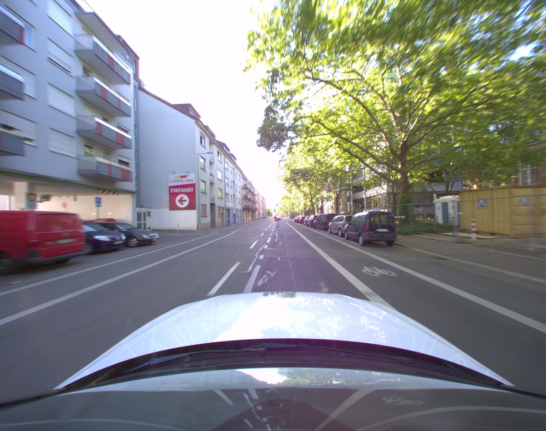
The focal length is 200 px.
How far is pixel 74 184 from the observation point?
1421 centimetres

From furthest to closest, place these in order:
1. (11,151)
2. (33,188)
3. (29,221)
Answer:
(33,188) → (11,151) → (29,221)

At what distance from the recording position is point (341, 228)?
1477 centimetres

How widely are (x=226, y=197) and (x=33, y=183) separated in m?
24.8

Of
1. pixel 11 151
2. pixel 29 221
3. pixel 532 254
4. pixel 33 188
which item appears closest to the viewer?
pixel 29 221

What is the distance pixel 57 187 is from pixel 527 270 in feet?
80.4

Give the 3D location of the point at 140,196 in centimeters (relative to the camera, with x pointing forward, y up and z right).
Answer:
(2273, 196, -1519)

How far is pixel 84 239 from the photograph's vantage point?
7.86 m

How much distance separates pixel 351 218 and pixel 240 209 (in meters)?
38.0

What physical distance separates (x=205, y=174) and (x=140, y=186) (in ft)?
23.7

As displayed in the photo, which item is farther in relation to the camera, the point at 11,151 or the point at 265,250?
the point at 11,151

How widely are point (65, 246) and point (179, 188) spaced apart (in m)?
16.5

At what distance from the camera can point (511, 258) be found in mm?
6604

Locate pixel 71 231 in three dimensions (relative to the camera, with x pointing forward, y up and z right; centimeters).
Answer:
(729, -62, -731)

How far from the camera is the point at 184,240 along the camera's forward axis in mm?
13919

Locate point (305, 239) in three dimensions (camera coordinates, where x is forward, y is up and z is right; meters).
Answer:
(12.78, -1.55, 1.82)

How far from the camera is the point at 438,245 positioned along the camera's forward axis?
950cm

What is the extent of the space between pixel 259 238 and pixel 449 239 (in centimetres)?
1018

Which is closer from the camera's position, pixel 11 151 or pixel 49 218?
pixel 49 218

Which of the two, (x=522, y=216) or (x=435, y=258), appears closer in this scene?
(x=435, y=258)

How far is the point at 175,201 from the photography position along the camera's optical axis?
2264cm

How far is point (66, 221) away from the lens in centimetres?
711

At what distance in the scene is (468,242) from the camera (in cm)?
952
